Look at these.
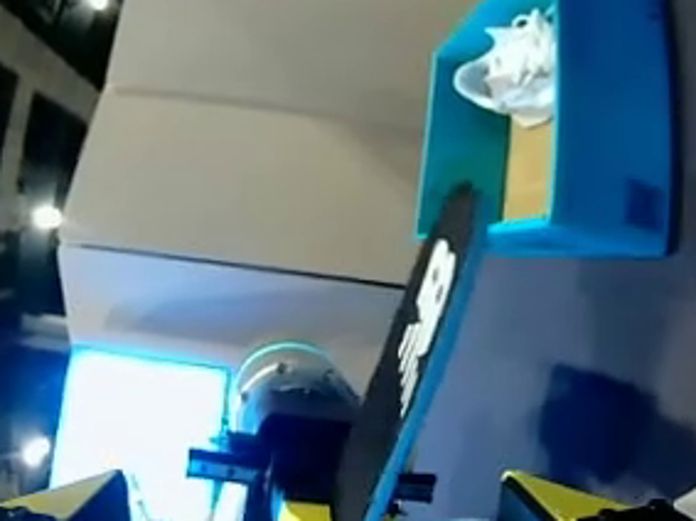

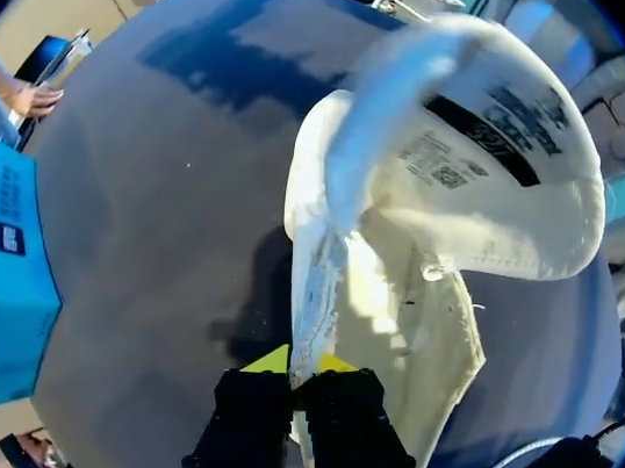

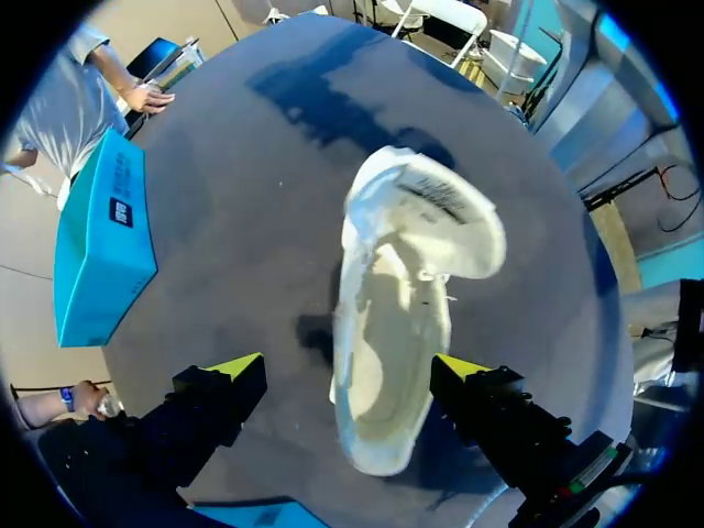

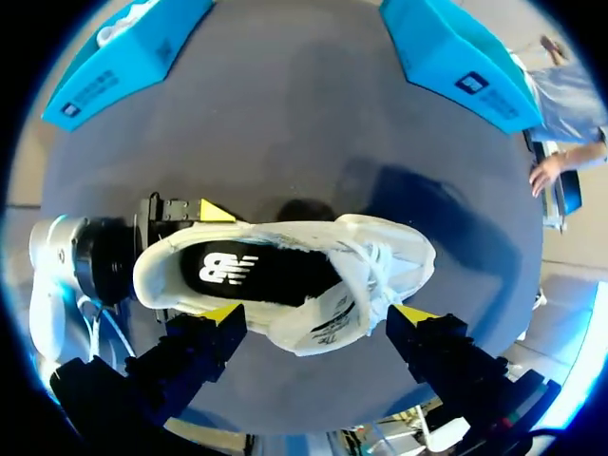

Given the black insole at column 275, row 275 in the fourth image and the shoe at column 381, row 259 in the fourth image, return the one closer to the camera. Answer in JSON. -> {"estimate": "shoe"}
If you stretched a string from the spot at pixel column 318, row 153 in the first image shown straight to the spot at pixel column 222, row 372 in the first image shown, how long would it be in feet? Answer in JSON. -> {"estimate_ft": 3.1}
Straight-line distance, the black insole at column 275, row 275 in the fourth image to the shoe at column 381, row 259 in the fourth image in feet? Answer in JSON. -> {"estimate_ft": 0.3}
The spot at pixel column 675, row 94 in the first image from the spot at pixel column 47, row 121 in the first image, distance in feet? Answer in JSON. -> {"estimate_ft": 18.7}
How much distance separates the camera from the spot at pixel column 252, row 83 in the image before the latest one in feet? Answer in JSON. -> {"estimate_ft": 1.1}
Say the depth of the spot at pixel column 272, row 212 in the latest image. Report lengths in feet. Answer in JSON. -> {"estimate_ft": 0.7}
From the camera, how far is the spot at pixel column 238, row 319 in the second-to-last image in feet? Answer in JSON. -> {"estimate_ft": 0.8}
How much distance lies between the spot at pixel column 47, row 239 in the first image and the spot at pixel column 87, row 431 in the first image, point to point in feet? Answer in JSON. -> {"estimate_ft": 13.5}
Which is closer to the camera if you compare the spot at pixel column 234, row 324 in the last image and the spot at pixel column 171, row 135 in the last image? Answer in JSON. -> {"estimate": "spot at pixel column 234, row 324 in the last image"}
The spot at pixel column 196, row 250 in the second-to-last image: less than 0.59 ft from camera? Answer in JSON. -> {"estimate": false}
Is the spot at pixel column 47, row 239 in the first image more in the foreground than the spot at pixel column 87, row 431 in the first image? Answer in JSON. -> {"estimate": false}
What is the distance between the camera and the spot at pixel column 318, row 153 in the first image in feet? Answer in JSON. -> {"estimate_ft": 6.6}
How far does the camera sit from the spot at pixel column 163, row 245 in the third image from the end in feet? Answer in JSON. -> {"estimate_ft": 0.6}
